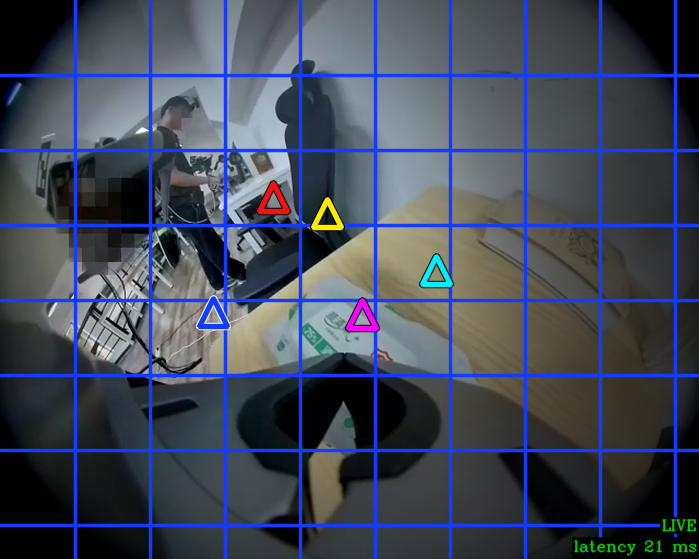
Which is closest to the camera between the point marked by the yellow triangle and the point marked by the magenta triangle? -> the point marked by the magenta triangle
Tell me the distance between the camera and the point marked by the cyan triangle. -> 21.3 centimeters
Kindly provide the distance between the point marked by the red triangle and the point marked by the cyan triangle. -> 240.5 centimeters
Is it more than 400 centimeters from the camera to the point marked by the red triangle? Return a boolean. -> false
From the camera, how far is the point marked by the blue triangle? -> 144.6 centimeters
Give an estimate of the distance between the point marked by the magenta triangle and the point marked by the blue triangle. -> 198.7 centimeters
